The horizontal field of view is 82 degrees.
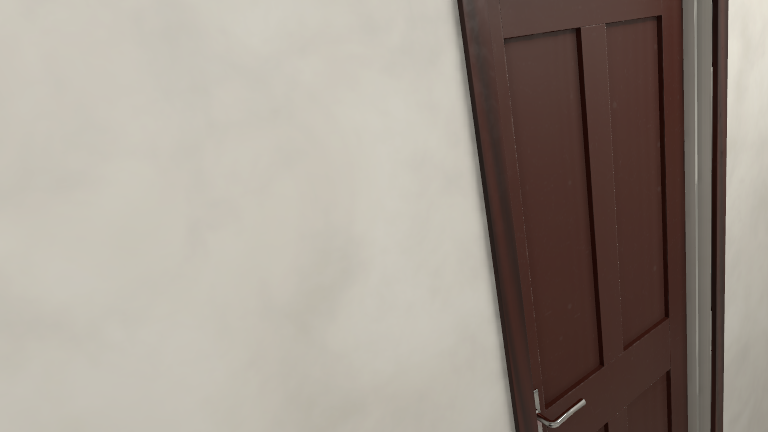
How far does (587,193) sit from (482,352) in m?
0.500

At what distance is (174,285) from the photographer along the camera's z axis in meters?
0.546

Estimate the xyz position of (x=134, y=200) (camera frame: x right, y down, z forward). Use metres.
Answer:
(-0.290, -0.018, 0.512)

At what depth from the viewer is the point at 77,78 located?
0.470 m

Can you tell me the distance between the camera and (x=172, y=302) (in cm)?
54.8

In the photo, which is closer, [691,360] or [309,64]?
[309,64]

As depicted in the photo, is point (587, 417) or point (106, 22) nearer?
point (106, 22)

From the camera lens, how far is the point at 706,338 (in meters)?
1.380

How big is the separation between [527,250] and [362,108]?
1.799 feet

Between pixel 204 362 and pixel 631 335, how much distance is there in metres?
1.187

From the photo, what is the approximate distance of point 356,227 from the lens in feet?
2.195

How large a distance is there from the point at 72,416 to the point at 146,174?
291 mm

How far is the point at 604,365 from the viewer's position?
3.918ft

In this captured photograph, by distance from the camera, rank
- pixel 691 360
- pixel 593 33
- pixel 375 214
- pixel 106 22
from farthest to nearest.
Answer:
pixel 691 360
pixel 593 33
pixel 375 214
pixel 106 22

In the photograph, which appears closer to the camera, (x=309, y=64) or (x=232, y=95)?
(x=232, y=95)

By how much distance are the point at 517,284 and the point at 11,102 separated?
0.794 meters

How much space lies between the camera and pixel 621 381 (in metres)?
1.250

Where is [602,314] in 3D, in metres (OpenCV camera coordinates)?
(0.574, 0.259, 1.158)

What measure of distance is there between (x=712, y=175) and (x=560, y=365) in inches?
27.26

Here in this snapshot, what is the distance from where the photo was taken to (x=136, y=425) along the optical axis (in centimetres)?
54.4

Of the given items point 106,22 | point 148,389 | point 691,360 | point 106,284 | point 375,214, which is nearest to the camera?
point 106,22

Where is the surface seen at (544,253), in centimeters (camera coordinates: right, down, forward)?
(37.3, 8.7, 102.5)

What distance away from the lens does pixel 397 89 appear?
675 mm
